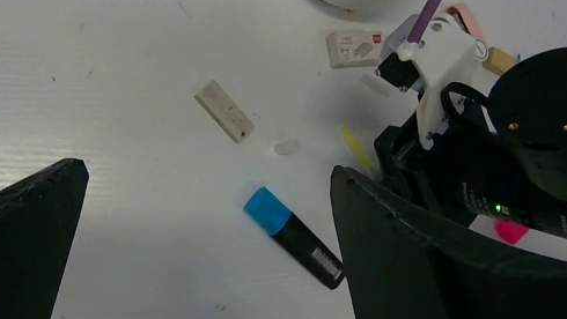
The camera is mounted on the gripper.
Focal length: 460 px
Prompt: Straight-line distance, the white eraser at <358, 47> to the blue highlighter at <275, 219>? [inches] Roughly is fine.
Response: 7 in

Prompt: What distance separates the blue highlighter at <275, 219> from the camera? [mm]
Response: 370 mm

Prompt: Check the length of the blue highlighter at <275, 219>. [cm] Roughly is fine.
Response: 11 cm

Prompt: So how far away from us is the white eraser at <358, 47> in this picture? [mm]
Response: 425 mm

